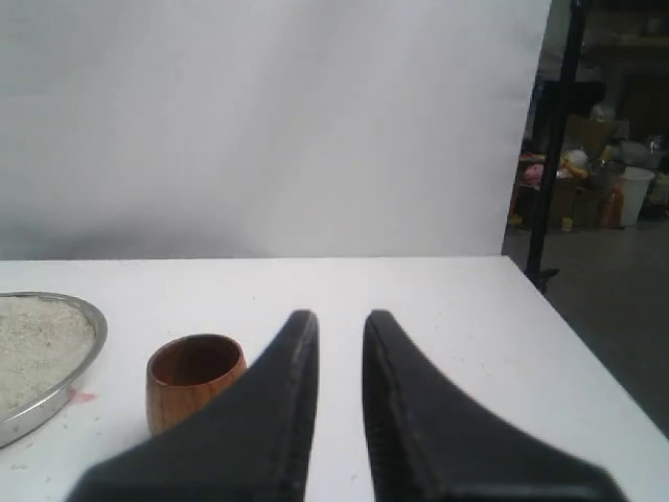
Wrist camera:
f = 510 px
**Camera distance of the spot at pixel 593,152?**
3435 millimetres

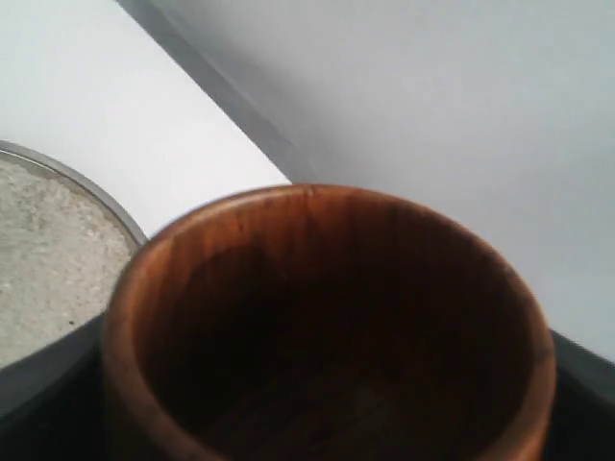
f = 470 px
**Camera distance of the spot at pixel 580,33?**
303 millimetres

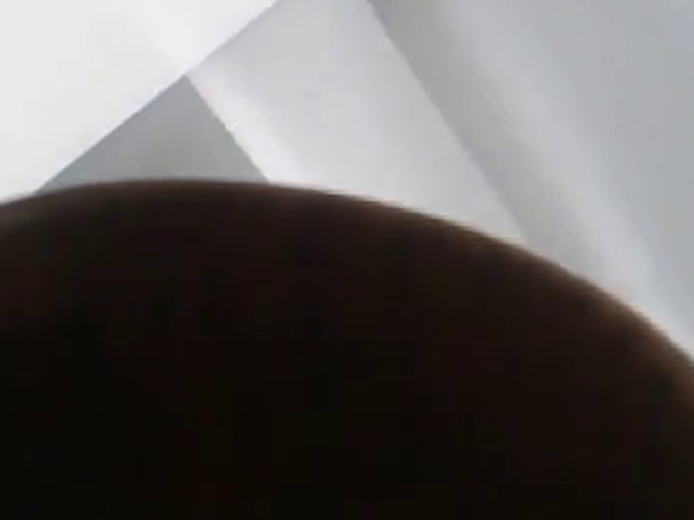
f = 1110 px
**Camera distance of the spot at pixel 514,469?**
112 millimetres

